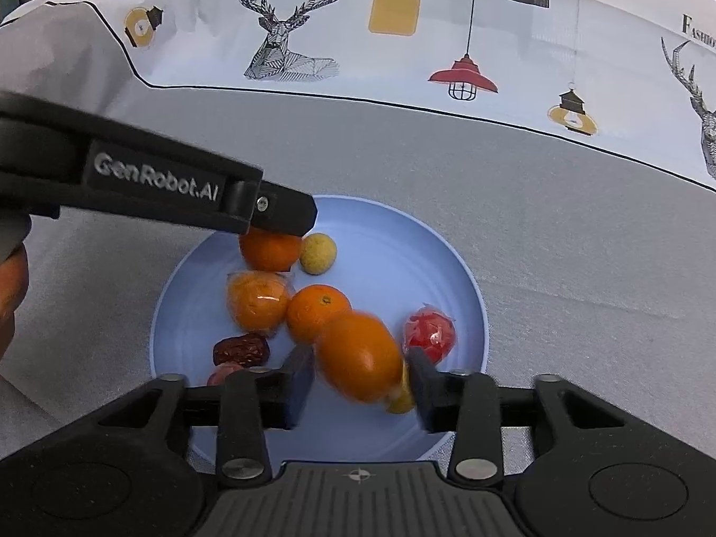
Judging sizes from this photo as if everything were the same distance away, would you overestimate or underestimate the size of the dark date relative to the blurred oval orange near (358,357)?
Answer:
Underestimate
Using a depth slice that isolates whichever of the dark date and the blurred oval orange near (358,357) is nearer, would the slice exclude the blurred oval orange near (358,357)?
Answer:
No
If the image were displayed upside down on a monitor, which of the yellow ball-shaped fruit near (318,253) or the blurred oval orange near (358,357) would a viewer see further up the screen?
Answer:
The blurred oval orange
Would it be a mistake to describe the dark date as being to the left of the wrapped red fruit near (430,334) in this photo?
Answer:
No
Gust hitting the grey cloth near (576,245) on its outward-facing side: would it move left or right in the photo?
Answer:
Left
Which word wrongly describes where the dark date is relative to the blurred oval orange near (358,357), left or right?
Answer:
Right
